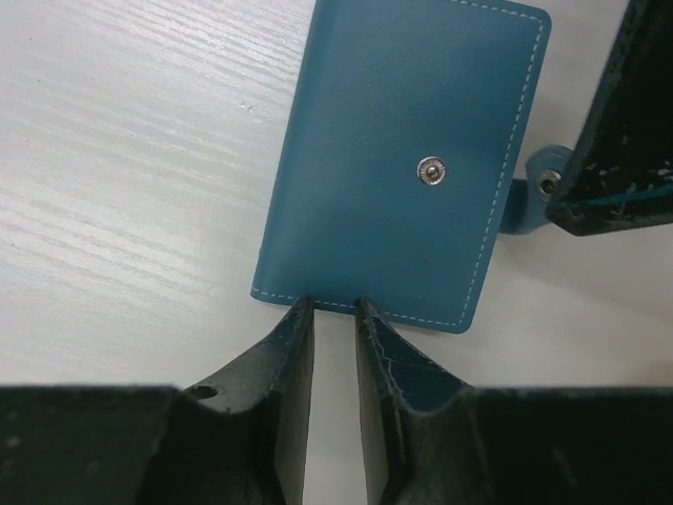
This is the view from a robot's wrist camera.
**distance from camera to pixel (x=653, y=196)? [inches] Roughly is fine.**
4

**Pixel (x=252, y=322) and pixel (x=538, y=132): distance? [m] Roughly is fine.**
0.13

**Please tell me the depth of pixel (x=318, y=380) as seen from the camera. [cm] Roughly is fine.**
17

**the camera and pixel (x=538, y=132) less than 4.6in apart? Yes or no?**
No.

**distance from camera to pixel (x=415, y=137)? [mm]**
136

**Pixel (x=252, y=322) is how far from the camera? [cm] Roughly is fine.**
16

